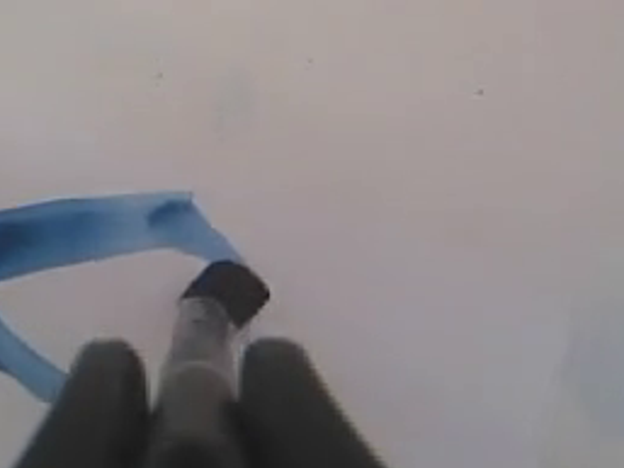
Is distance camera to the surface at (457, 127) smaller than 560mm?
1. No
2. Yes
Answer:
2
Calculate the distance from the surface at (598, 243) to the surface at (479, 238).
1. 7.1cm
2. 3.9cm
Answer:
2
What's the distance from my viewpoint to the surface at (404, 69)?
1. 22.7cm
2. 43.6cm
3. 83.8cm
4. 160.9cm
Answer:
2
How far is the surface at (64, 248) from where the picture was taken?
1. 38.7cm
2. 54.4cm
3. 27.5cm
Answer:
1
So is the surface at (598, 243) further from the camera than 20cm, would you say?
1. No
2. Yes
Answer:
2
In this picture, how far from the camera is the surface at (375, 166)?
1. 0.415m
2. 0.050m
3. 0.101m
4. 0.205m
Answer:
1
